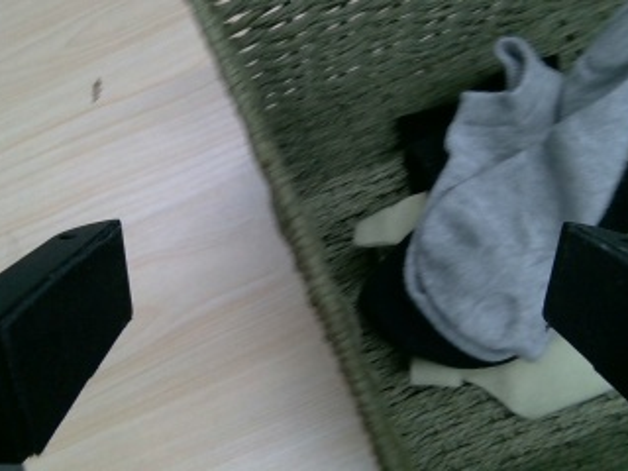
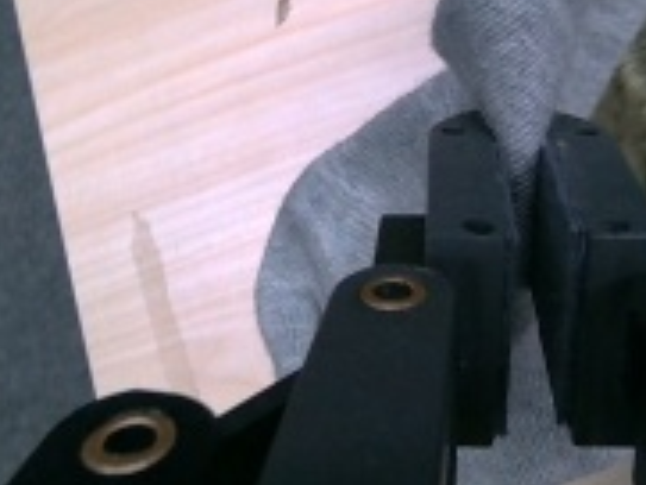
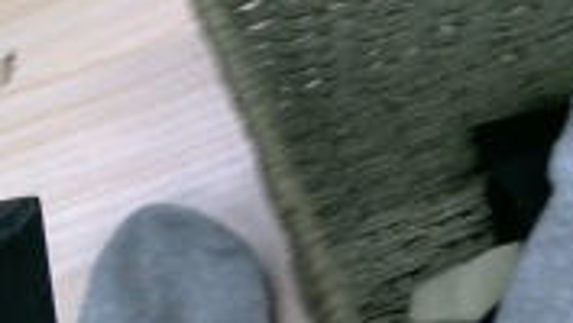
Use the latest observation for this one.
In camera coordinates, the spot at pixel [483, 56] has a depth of 26.5 cm.
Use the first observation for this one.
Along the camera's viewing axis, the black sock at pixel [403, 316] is 18.7 cm out.
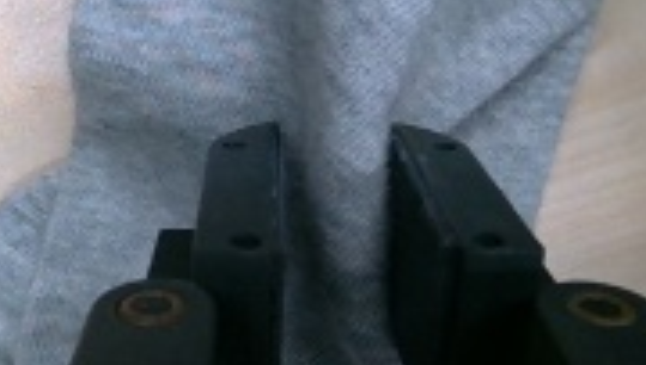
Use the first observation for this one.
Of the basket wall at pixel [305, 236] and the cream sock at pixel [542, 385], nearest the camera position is the basket wall.
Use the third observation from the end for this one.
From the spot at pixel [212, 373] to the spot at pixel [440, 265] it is 22.4 cm.
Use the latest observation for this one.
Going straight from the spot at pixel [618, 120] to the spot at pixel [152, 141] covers 7.9 cm.
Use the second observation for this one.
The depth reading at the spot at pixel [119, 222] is 32.2 cm.
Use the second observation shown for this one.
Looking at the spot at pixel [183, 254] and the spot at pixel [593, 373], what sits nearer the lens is the spot at pixel [593, 373].
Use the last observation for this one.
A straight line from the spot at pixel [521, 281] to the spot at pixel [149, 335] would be 3.8 cm long.
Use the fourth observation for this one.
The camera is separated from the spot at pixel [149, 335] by 6.6 cm.
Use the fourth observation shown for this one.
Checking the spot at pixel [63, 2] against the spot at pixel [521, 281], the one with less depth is the spot at pixel [521, 281].
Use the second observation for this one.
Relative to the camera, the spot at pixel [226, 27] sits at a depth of 33.2 cm.
